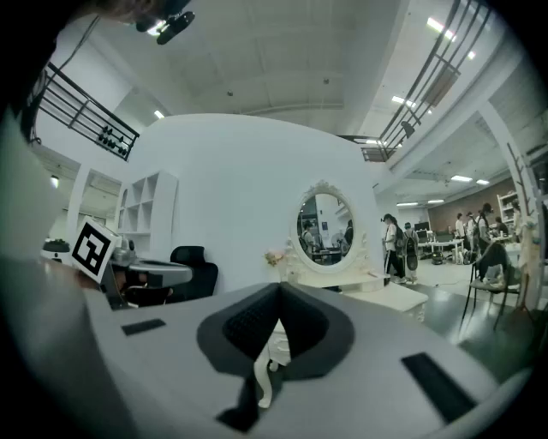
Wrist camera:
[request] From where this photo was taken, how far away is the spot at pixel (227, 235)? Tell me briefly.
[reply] 1064 mm, roughly.
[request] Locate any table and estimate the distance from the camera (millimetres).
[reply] (377, 296), 624 mm
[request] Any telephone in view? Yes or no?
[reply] no
